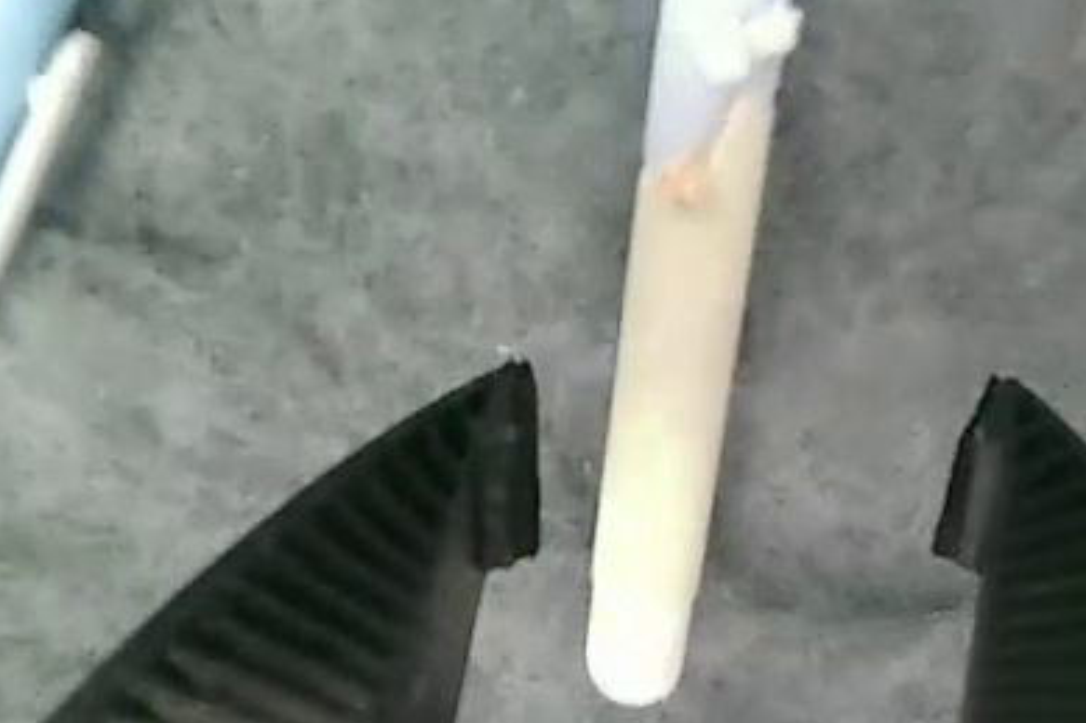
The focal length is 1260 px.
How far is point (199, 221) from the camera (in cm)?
13.2
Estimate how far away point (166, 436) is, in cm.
14.0
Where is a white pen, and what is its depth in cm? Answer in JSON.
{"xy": [716, 99], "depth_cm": 12.0}
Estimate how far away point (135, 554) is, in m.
0.145
